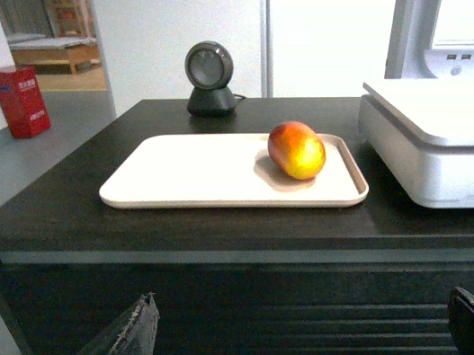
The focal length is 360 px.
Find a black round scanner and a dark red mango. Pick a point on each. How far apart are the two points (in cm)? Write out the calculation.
Black round scanner: pixel (210, 77), depth ≈ 69.6 cm
Dark red mango: pixel (297, 150), depth ≈ 41.8 cm
Gap in the image plane ≈ 24.2 cm
Depth gap = 69.6 − 41.8 = 27.8 cm
Straight-line distance = √(gap in the image plane² + depth gap²) = √(24.2² + 27.8²) = 36.9 cm
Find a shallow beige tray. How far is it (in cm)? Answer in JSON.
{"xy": [179, 171], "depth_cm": 47.7}
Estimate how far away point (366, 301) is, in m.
0.37
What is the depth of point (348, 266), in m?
0.36
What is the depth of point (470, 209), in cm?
37.3
